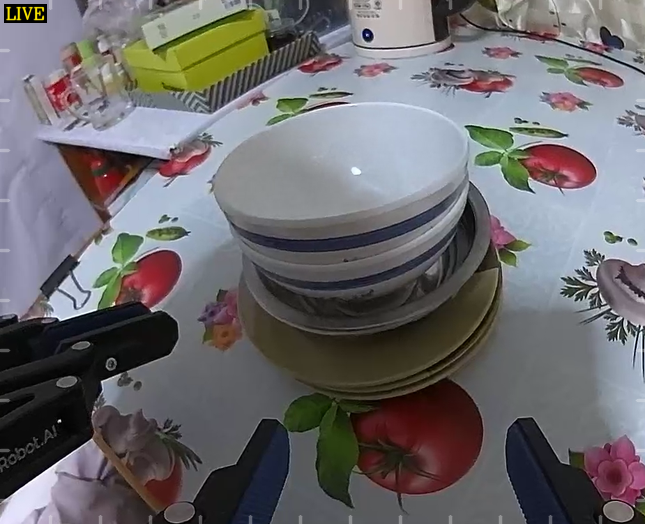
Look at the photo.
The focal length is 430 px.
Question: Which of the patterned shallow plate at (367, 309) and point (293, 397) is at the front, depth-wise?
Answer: the patterned shallow plate at (367, 309)

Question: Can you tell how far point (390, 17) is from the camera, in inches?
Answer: ~19.7 inches

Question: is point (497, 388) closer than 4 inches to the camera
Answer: nope

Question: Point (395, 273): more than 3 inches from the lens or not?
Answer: yep

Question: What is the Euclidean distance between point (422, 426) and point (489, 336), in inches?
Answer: ~2.5 inches

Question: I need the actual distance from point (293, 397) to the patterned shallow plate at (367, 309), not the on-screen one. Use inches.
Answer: ~3.3 inches

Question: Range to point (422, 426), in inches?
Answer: ~7.7 inches

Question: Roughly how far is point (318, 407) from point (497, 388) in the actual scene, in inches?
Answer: ~3.7 inches

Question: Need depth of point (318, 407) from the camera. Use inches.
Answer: ~8.6 inches

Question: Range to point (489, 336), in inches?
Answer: ~8.7 inches

